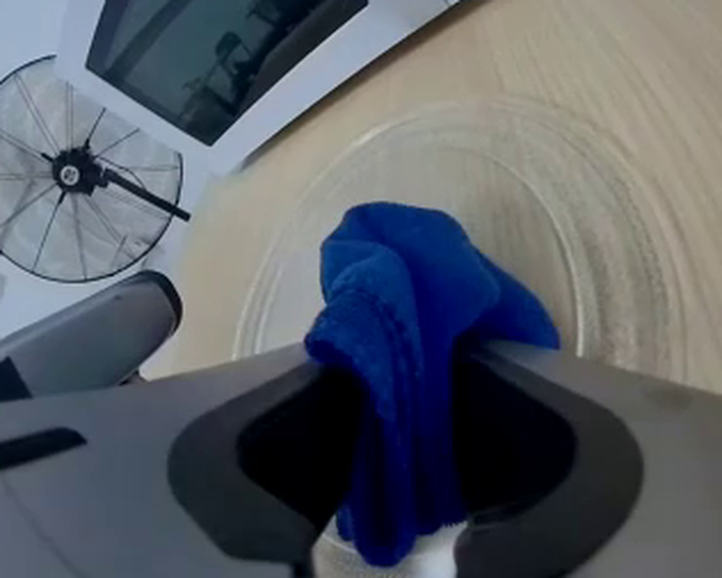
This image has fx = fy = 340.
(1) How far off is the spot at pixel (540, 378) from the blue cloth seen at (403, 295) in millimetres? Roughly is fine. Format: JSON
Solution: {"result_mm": 44}
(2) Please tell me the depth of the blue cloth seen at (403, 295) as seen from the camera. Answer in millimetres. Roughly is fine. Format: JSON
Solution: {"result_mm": 104}
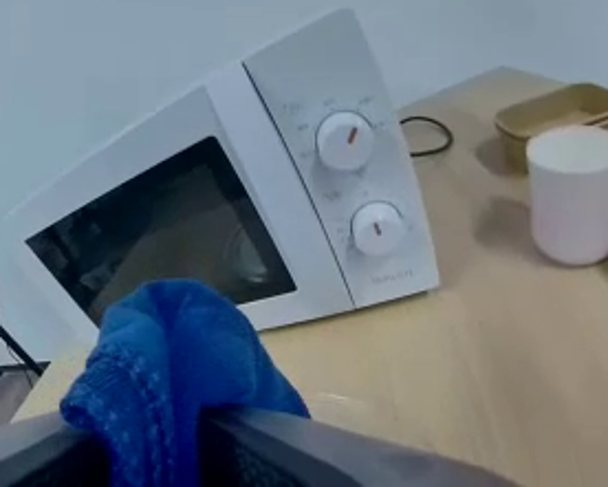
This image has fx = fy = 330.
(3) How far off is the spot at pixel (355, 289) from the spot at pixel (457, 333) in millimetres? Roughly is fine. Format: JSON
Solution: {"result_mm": 94}
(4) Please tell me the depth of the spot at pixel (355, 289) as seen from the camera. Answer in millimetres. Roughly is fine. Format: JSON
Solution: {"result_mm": 317}
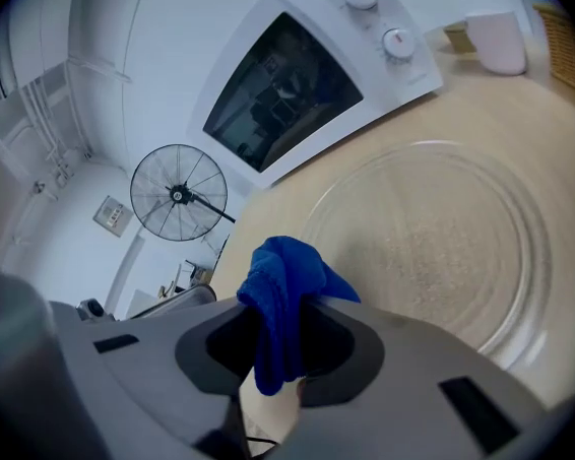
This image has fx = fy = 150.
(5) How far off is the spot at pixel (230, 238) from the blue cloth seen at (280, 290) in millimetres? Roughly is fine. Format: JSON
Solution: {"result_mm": 408}
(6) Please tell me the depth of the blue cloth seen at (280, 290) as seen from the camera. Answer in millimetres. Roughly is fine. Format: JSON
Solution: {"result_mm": 95}
